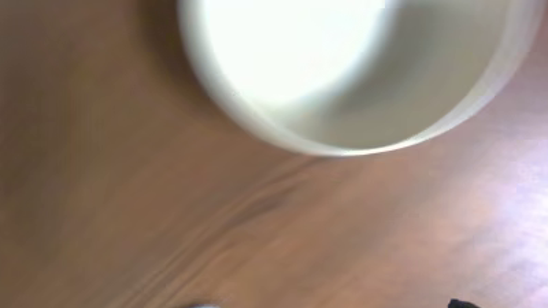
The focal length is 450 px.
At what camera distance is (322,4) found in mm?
306

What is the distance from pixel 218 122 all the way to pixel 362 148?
10.0 cm

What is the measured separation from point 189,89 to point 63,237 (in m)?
0.154

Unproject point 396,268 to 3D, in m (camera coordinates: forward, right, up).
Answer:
(0.321, 0.083, -0.080)

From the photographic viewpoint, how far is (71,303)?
13.10 inches

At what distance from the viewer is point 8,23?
32.1 centimetres

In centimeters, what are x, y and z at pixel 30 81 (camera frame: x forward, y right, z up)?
(32.2, -18.8, 5.7)

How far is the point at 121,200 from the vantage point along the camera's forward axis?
325mm

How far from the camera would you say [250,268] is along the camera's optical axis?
12.79 inches

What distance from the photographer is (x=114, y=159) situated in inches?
12.71

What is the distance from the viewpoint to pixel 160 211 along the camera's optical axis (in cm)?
32.4

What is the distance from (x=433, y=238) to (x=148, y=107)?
0.219 metres

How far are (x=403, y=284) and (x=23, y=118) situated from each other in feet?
1.008

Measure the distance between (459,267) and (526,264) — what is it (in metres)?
0.041

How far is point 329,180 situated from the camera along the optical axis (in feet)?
1.042

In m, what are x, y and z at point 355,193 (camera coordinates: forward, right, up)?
(0.317, 0.055, -0.028)

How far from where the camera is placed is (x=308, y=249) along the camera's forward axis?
0.322 m

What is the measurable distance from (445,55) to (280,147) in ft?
0.387
